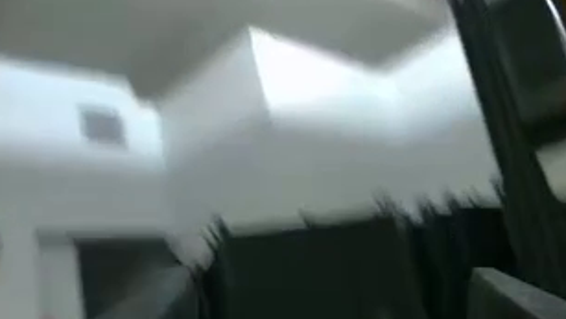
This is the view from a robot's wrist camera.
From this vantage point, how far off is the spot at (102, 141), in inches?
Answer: ~133.2 in
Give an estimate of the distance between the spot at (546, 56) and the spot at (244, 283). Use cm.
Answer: ~217.0 cm
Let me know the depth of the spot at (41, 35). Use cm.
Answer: ~309.0 cm
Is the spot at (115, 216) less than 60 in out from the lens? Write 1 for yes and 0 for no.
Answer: 0
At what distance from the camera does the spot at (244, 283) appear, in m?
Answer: ~2.156 m
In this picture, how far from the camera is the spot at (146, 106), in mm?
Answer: ~3679 mm
